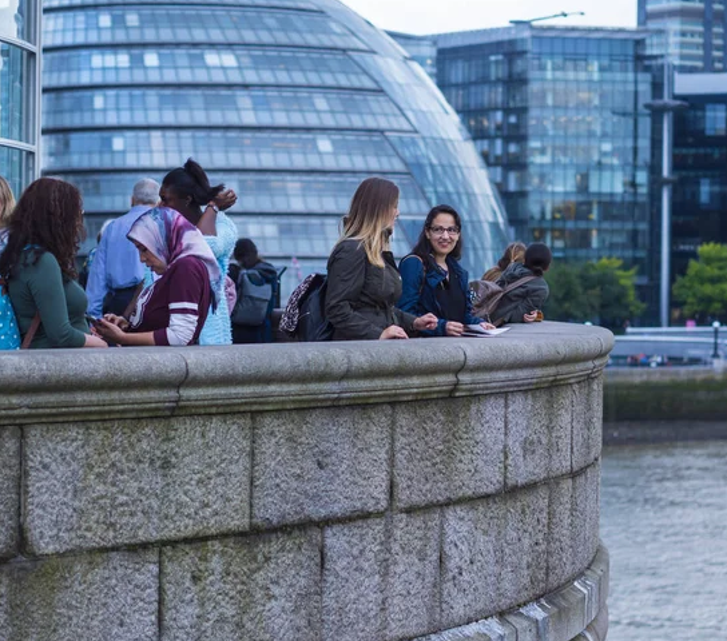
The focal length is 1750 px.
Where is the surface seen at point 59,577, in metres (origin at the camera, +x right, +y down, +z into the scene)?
(-1.03, 0.88, 5.96)

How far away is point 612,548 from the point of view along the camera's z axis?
115ft

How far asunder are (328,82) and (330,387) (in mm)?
59918

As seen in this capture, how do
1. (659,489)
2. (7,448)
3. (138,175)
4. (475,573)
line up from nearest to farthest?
(7,448)
(475,573)
(659,489)
(138,175)

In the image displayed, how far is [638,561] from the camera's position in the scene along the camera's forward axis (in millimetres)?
33372

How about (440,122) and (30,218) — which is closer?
(30,218)

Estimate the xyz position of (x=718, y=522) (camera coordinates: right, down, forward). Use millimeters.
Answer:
(7876, 4494, 38725)

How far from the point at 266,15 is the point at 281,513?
62.1 m

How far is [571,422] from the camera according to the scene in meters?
8.21

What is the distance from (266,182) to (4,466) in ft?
192

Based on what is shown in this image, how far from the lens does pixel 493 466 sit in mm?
7419

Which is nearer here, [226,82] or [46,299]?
[46,299]

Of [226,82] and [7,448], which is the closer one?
[7,448]

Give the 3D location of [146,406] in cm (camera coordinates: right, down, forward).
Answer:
(-75, 30, 605)

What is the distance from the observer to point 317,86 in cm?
6544

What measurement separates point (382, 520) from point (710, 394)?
73.1 metres

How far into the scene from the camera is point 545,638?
7754 mm

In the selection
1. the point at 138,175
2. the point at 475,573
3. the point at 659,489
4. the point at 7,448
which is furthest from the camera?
the point at 138,175

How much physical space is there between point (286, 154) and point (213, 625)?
58.6m

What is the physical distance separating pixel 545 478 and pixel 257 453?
1.92 metres

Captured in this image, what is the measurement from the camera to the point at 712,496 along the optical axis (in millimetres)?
44373

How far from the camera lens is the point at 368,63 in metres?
67.5

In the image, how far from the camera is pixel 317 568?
6.63m
